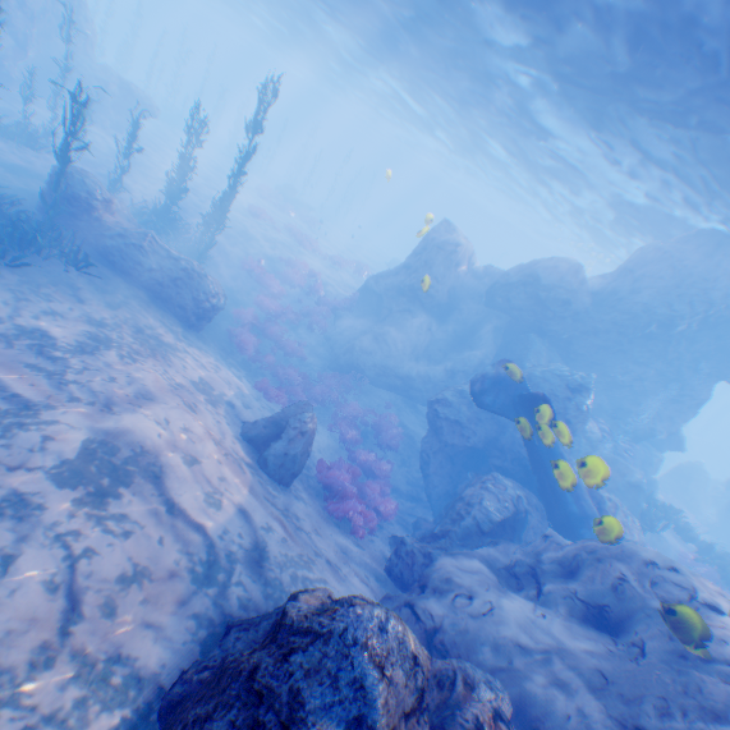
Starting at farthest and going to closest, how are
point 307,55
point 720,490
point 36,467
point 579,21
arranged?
point 307,55 → point 720,490 → point 579,21 → point 36,467

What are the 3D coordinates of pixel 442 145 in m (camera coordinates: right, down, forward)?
(7.54, -21.51, 41.60)

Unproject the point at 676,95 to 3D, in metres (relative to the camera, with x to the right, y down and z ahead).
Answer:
(8.74, -7.55, 12.24)

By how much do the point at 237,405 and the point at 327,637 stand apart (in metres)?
9.88

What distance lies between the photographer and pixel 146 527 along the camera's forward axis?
5.65m

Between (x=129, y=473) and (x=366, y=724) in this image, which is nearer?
(x=366, y=724)

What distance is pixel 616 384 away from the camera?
837 inches

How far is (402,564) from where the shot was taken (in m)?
9.78

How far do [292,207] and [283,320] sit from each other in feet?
75.9

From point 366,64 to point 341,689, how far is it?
37614 mm

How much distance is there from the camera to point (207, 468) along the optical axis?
7441 mm

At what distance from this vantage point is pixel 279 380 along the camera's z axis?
699 inches

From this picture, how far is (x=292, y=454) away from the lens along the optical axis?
1065 centimetres

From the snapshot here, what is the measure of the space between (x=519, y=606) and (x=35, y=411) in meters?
9.23

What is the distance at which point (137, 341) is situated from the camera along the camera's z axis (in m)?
10.4

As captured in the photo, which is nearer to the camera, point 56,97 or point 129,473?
point 129,473

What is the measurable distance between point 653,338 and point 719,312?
2.61 metres

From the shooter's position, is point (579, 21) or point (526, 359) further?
point (526, 359)

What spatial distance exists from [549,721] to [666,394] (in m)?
20.9

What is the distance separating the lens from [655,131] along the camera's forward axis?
1469 cm

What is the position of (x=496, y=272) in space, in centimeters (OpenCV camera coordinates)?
(705, -492, 2268)

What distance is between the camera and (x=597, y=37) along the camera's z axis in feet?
39.7

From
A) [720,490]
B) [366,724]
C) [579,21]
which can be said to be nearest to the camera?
[366,724]
